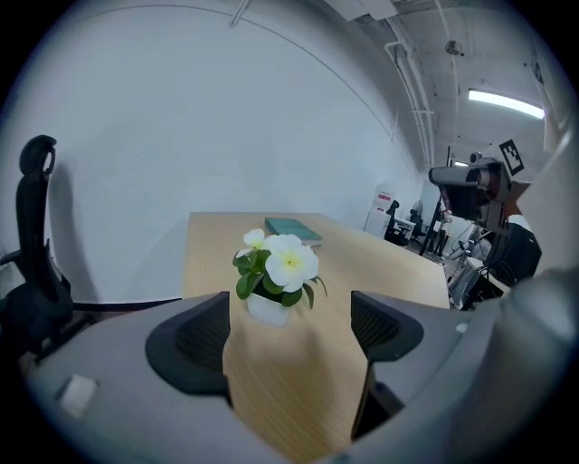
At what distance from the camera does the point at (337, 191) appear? 51.7 inches or so.
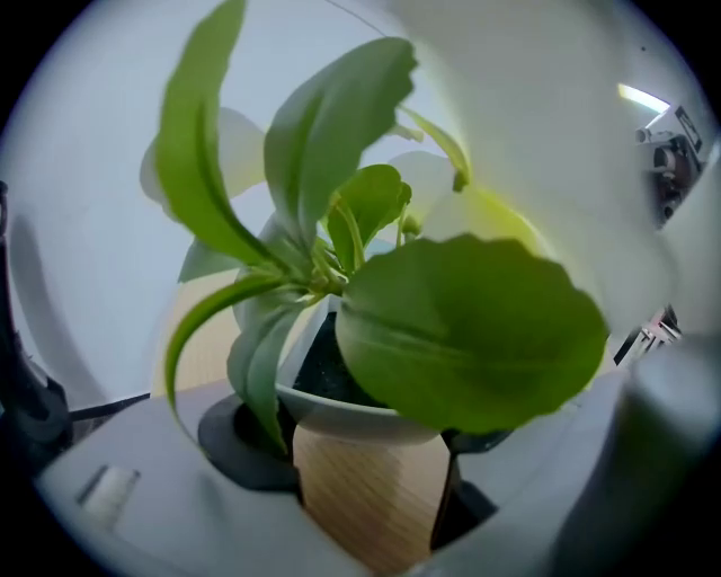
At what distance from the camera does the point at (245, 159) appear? 17.9 inches or so.
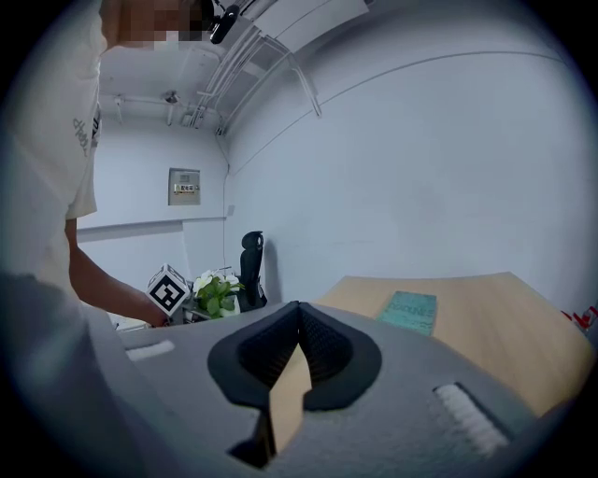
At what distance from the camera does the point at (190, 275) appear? 62.8 inches or so.
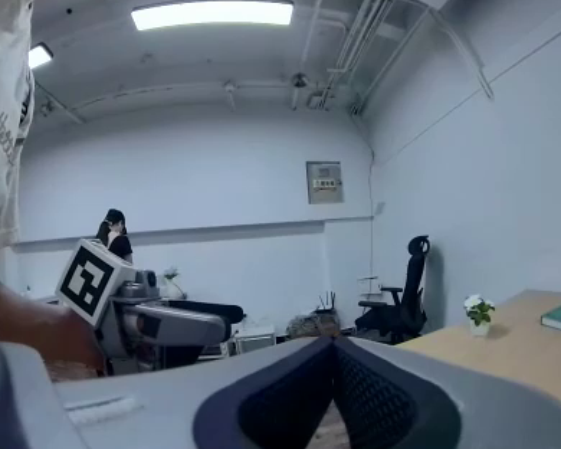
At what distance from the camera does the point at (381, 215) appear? 95.2 inches or so.
